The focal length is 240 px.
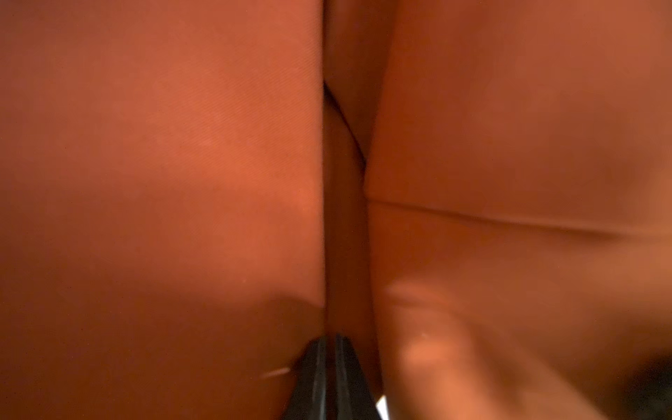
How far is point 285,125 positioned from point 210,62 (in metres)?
0.026

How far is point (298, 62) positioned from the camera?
8.1 cm

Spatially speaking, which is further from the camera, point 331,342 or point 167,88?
point 331,342

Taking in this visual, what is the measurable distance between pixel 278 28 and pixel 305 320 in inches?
3.68

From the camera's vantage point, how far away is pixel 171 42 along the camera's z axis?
63mm

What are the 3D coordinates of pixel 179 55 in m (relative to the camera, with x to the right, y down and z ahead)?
(-0.041, -0.040, 0.064)

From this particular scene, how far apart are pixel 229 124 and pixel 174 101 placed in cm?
1.4

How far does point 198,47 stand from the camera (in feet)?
0.216

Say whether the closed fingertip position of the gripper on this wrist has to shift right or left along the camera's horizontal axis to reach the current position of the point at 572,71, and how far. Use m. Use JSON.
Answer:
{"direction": "right", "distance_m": 0.053}

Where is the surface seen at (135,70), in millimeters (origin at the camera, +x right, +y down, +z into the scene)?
(-50, -34, 60)

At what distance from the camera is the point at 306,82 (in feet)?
0.271

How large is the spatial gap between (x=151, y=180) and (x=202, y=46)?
0.038m

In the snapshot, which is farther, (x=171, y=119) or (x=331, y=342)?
(x=331, y=342)

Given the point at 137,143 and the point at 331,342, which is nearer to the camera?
the point at 137,143

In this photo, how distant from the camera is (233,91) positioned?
0.234 ft

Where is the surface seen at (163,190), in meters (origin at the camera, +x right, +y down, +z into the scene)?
(-0.045, -0.006, 0.064)

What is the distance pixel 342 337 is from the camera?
0.298 feet

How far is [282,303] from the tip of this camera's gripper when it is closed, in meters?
0.031

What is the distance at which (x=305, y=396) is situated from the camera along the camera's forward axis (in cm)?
6.5

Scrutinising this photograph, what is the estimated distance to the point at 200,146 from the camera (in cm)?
6.8

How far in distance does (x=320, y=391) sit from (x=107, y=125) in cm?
8.8

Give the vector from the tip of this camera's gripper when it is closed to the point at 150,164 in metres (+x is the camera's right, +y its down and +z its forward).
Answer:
(-0.048, -0.063, -0.033)

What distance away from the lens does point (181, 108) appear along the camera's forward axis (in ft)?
0.214
